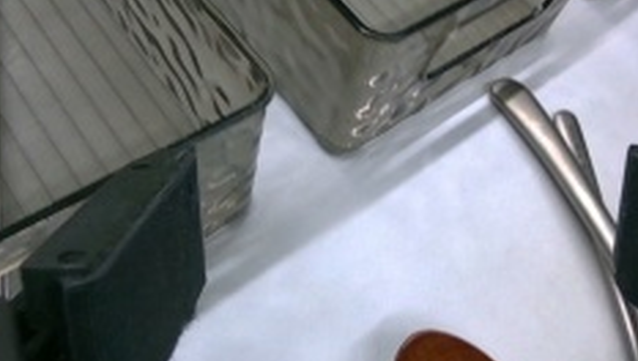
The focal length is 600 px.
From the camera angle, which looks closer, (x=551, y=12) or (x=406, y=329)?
(x=406, y=329)

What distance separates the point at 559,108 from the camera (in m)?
0.28

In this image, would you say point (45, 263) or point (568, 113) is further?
point (568, 113)

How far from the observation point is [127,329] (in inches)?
2.96

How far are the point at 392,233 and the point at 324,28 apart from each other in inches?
3.39

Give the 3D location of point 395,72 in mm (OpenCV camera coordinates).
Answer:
(27, -38, 206)

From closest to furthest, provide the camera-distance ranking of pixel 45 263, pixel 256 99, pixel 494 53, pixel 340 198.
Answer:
pixel 45 263, pixel 256 99, pixel 340 198, pixel 494 53

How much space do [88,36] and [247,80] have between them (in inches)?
4.39

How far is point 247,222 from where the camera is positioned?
0.751 feet

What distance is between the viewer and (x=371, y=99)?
0.21m

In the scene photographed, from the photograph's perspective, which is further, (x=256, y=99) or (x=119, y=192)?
(x=256, y=99)

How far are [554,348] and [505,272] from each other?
0.109 ft

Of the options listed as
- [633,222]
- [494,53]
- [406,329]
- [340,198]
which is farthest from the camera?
[494,53]

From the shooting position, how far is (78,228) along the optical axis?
0.248ft

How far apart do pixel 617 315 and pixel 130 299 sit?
0.22 metres

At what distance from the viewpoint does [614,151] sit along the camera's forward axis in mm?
271

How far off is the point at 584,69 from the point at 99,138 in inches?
9.11

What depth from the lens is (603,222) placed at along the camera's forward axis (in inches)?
9.38

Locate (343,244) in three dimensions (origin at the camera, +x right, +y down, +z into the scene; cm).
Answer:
(1.0, 2.4, 23.0)

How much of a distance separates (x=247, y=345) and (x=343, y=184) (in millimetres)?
73

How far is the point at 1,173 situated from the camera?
0.22 metres

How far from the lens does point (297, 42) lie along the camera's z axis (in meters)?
0.22

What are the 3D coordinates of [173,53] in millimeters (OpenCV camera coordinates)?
(-53, -47, 221)
